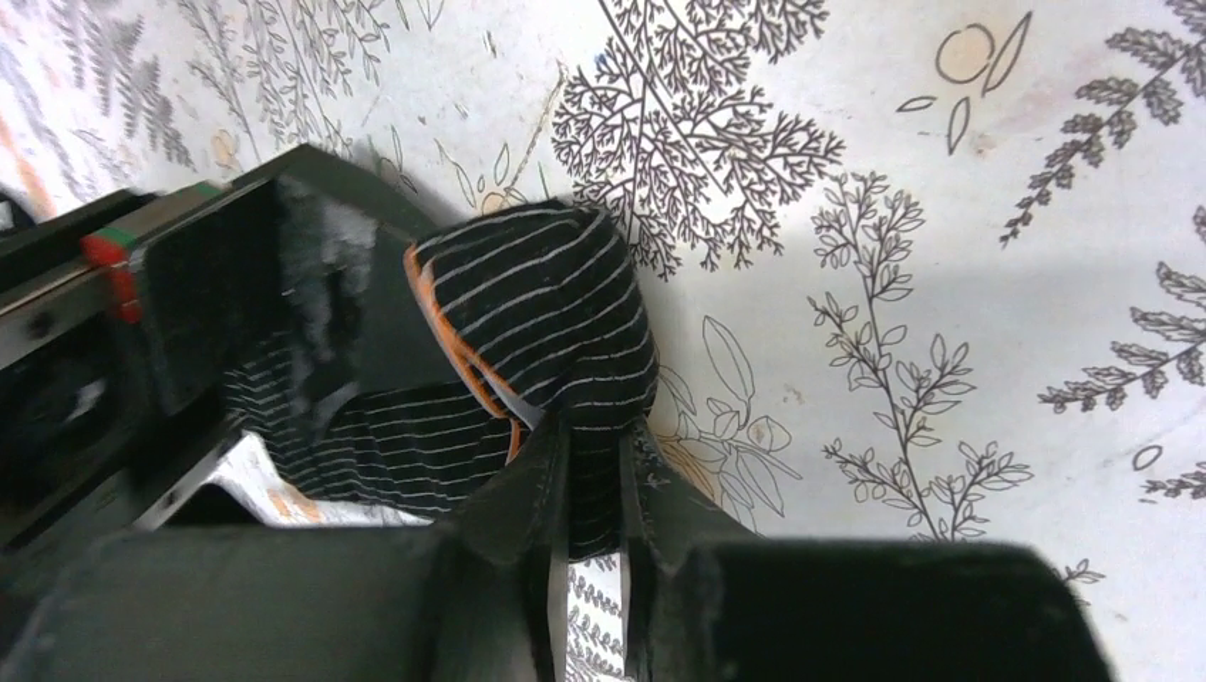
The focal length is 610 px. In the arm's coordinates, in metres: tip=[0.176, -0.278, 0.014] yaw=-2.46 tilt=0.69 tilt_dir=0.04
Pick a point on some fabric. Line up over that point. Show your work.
Fabric: at (525, 276)
Spot straight below the gripper: (618, 405)
Gap right in the picture ~ -0.010 m
Gap up in the picture ~ 0.040 m
Picture right, in the arm's axes = (cos(yaw), sin(yaw)) = (cos(-2.46), sin(-2.46)) = (-0.777, -0.630)
Picture up, in the arm's axes = (-sin(yaw), cos(yaw)) = (0.630, -0.777)
Move = gap right * picture right + gap up * picture up = -0.010 * (-0.777, -0.630) + 0.040 * (0.630, -0.777) = (0.033, -0.025) m
Target = tip + move = (0.176, -0.278) + (0.033, -0.025) = (0.209, -0.303) m
Distance to move = sqrt(0.033**2 + (-0.025)**2) = 0.041 m
Lined up to begin with (within 0.02 m)? 0.041 >= 0.02, so no
